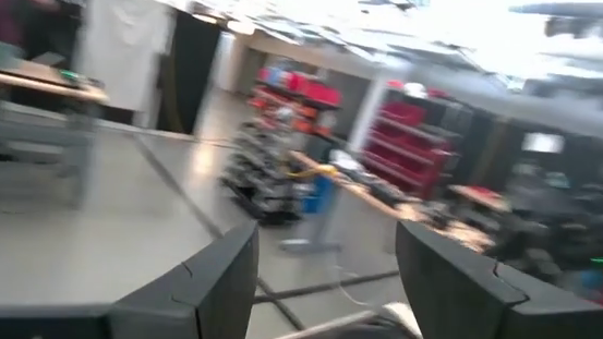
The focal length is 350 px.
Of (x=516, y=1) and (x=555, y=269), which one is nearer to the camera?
(x=555, y=269)

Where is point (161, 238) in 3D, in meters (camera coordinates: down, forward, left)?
(0.508, 2.575, 1.031)

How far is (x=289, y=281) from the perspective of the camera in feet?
8.556

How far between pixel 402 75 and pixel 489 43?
4.736 ft

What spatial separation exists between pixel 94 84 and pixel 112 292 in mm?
1599

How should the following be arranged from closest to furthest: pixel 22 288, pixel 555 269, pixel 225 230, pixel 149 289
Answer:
pixel 149 289 < pixel 555 269 < pixel 22 288 < pixel 225 230

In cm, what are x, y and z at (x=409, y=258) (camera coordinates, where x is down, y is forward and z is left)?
(2.4, 9.5, -2.9)

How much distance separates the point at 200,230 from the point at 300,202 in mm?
1161

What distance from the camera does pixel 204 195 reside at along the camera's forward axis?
141.66 inches

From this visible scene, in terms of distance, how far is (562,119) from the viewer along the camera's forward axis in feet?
14.805

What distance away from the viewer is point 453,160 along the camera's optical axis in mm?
5162

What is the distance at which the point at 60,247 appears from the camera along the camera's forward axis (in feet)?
6.778

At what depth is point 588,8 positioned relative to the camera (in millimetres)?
3454

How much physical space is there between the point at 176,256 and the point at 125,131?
3076mm

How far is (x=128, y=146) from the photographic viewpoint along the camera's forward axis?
13.937ft

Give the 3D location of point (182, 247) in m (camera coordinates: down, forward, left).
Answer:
(0.573, 2.545, 0.867)

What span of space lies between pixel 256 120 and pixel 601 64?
4011mm

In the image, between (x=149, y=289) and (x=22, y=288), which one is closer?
(x=149, y=289)

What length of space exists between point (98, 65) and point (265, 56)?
2934mm

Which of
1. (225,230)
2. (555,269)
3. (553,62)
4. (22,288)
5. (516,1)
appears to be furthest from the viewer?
(553,62)

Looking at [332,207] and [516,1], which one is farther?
[516,1]

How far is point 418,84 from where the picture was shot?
5589mm

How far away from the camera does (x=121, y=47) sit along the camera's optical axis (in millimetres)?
4431
